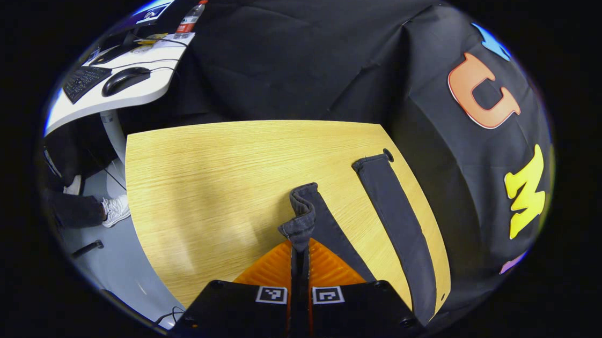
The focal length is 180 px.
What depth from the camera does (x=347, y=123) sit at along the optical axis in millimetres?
469

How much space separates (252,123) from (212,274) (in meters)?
0.25

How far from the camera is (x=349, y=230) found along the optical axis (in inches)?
10.18

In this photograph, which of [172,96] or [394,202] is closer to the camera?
[394,202]

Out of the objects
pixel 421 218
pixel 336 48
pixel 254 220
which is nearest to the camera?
pixel 254 220

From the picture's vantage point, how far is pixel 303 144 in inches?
12.20

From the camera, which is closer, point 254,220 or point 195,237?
point 195,237

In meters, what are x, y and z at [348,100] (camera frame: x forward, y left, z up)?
(0.717, -0.218, 0.362)

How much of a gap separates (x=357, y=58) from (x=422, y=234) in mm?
780

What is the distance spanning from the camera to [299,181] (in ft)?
0.85

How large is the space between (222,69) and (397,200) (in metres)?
0.85

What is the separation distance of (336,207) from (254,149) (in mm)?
165

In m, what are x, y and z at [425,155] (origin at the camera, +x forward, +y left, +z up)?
(0.522, -0.465, 0.060)

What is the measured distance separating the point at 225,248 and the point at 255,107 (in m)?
0.74

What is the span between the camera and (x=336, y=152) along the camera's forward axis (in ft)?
1.16

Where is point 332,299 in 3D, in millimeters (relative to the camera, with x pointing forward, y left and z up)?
(56, -14, -68)

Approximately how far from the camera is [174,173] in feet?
0.53

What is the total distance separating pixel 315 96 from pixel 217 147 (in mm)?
630

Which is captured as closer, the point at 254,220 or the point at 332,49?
the point at 254,220

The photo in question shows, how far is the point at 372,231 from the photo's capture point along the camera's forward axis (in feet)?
0.94

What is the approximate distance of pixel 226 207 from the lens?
179mm

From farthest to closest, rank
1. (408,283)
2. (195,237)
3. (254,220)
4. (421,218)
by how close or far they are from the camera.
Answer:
(421,218), (408,283), (254,220), (195,237)

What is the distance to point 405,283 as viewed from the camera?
25.5 cm
